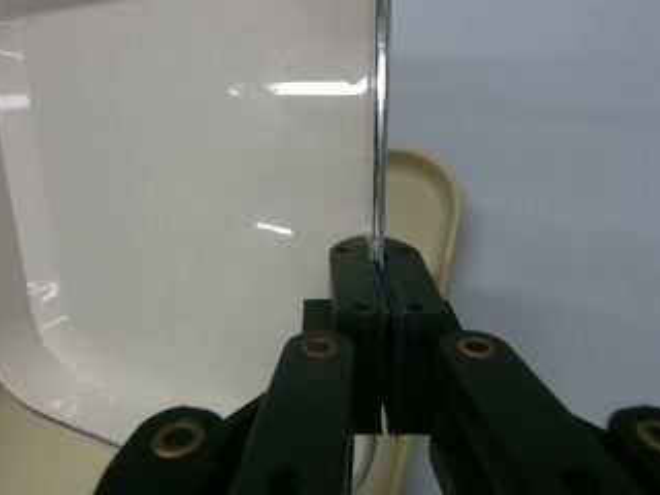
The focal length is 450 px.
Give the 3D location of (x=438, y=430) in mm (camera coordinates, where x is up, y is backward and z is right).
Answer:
(-32, -77, 19)

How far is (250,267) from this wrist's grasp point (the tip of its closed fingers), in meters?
0.050

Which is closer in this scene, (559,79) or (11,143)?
(11,143)

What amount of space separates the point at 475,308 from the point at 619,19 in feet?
0.582

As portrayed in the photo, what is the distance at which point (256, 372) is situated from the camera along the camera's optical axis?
0.155 m

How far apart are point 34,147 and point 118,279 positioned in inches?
2.63

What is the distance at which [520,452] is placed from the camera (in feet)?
0.166

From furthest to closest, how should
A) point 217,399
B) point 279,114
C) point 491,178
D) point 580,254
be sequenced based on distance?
point 491,178 > point 580,254 > point 217,399 > point 279,114

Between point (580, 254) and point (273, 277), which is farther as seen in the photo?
point (580, 254)

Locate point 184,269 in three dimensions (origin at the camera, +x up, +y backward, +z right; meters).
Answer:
(-0.008, -0.162, -0.053)

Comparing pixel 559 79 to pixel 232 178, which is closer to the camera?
pixel 232 178

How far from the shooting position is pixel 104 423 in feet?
0.547

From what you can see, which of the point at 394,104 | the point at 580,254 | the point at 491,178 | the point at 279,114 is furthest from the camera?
the point at 394,104

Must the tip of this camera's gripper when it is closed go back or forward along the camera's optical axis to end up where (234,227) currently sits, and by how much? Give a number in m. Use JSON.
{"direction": "forward", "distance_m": 0.036}

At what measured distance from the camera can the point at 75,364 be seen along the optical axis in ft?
0.609

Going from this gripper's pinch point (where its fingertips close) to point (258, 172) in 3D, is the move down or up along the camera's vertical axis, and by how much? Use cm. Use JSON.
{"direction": "up", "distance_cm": 3.2}

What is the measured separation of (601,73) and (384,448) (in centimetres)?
20.8

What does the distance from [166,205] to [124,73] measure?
0.050 metres

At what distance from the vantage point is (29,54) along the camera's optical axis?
17.7cm

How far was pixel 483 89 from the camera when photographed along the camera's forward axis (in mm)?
237

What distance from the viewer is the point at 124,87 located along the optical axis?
0.162 m

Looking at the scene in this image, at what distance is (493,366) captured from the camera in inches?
2.62

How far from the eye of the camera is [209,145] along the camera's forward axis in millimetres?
148

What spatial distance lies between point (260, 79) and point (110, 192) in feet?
0.261

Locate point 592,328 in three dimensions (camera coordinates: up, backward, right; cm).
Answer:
(-3.2, -17.4, 10.3)

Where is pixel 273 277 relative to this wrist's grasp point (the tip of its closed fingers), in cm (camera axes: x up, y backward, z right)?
(-0.1, -3.0, -2.7)

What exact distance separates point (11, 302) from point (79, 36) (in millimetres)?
110
